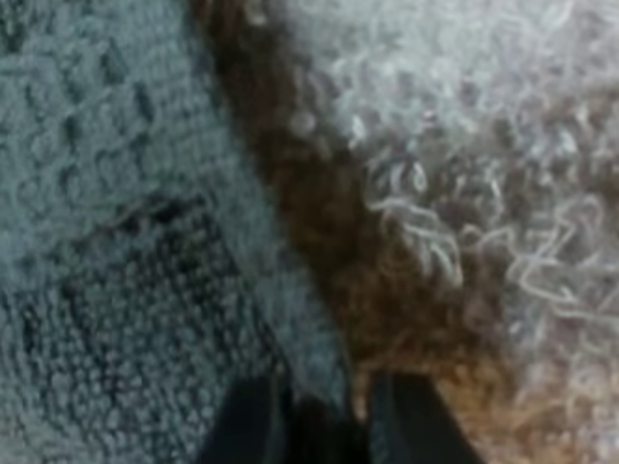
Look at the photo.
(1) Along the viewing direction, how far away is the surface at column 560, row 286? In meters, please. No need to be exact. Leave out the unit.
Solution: 0.13
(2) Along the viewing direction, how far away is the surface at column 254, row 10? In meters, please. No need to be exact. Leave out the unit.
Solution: 0.13
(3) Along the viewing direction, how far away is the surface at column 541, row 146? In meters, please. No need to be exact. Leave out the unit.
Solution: 0.13
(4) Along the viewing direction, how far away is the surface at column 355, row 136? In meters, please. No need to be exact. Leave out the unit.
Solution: 0.14
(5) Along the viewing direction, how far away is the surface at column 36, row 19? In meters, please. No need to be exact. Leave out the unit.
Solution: 0.13
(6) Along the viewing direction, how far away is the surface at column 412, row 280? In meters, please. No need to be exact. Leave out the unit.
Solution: 0.14
